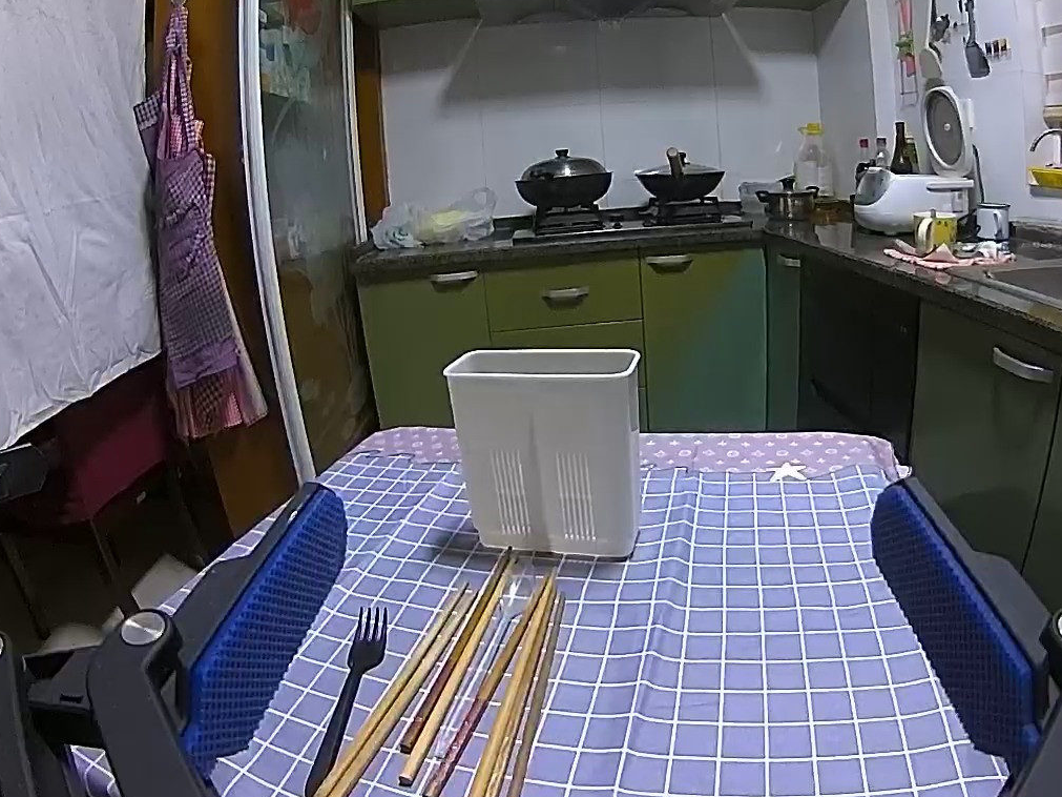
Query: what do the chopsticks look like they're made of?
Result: wood or bamboo
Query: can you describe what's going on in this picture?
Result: it's a kitchen with a cloth-covered table in front, where some utensils are lying near an upright container. behind it are cabinets, a stove with two covered pans and a dark countertop with various kitchen items. two gripper fingers with textured pads show at the left and right edges.
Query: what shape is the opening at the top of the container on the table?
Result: it's a long rectangle with rounded corners.
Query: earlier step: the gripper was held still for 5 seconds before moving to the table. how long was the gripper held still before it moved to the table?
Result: it was held still for 5 seconds.
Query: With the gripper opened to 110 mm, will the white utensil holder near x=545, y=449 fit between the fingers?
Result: No
